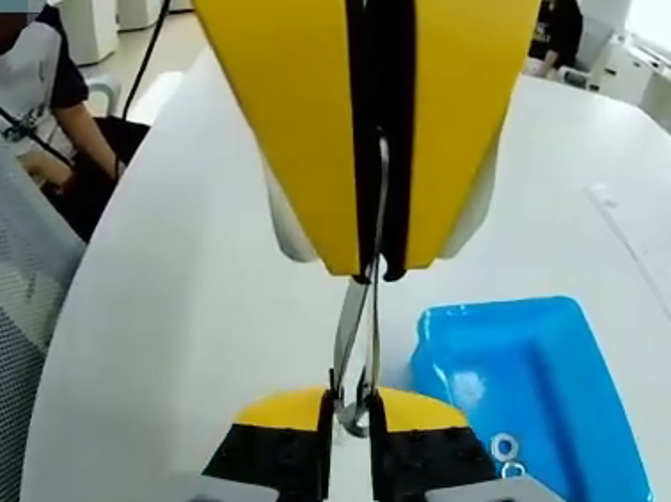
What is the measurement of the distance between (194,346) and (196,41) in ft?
11.083

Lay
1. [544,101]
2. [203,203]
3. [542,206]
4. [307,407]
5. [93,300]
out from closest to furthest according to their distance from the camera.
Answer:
1. [307,407]
2. [93,300]
3. [203,203]
4. [542,206]
5. [544,101]

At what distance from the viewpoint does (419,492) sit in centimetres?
6.0

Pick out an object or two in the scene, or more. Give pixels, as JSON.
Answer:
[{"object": "tweezers", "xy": [359, 339]}]

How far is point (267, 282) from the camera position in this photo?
280 millimetres

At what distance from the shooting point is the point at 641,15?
8.215 ft

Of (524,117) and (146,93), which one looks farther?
(146,93)

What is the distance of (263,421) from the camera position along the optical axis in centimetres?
8.5

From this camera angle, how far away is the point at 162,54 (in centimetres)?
253.7

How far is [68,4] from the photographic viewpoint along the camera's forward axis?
1931 mm

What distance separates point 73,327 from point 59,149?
647 mm

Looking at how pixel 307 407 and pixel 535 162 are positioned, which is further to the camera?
pixel 535 162

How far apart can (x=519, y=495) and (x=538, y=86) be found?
0.872 meters

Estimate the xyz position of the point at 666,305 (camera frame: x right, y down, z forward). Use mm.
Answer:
(353, 70, 285)

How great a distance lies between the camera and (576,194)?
1.330 ft

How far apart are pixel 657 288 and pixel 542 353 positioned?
213 millimetres

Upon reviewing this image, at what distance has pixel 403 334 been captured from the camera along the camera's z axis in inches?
10.19

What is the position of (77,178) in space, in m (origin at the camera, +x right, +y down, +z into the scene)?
(-0.534, -0.136, 0.630)
